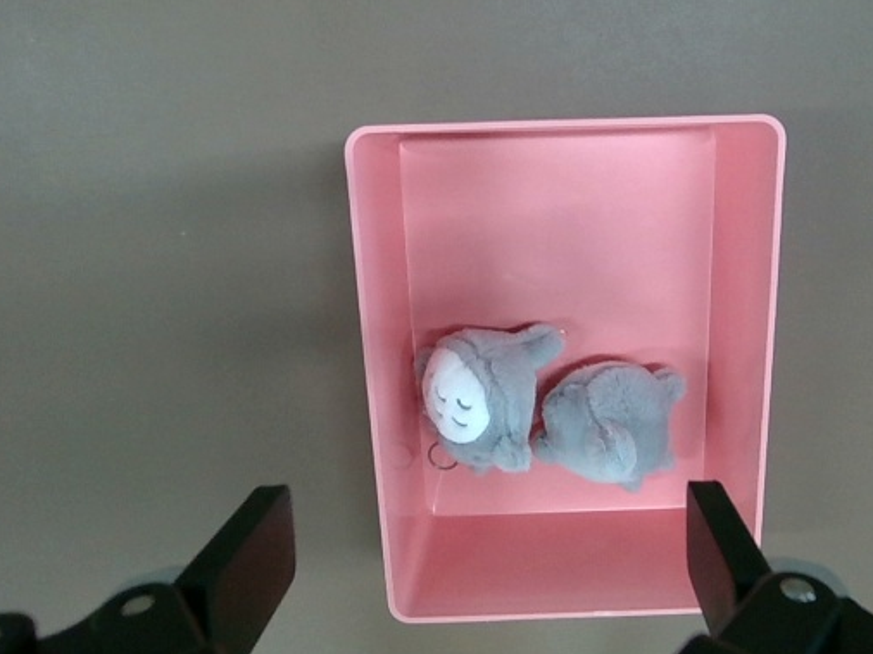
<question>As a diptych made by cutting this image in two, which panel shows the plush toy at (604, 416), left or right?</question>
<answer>right</answer>
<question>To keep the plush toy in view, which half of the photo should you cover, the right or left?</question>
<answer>left</answer>
